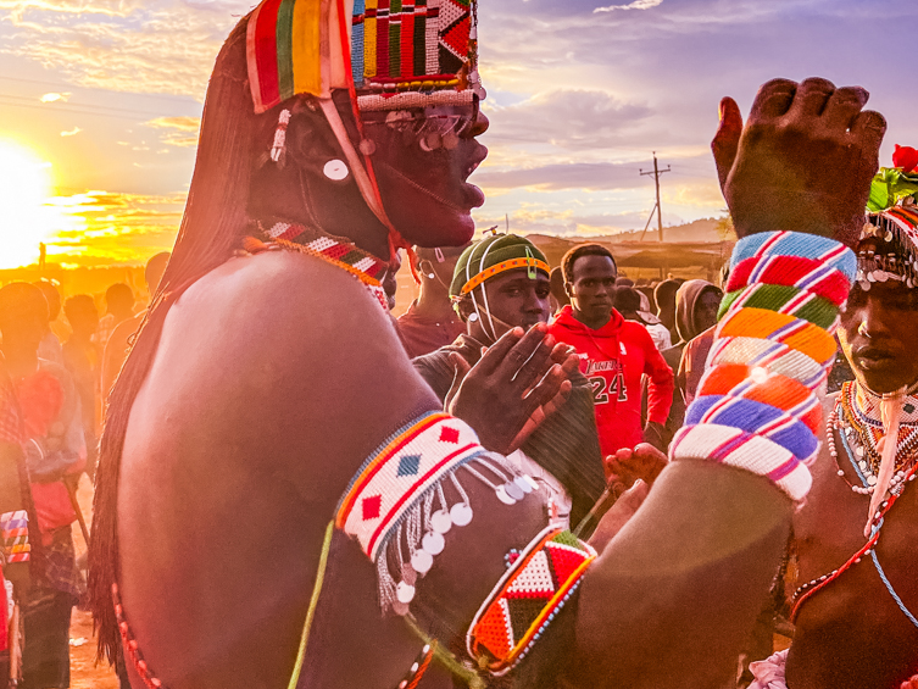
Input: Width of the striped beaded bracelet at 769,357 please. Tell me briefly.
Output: 7.7 centimetres or so.
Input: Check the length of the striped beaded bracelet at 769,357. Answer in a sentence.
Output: It comes to about 15.8 centimetres.
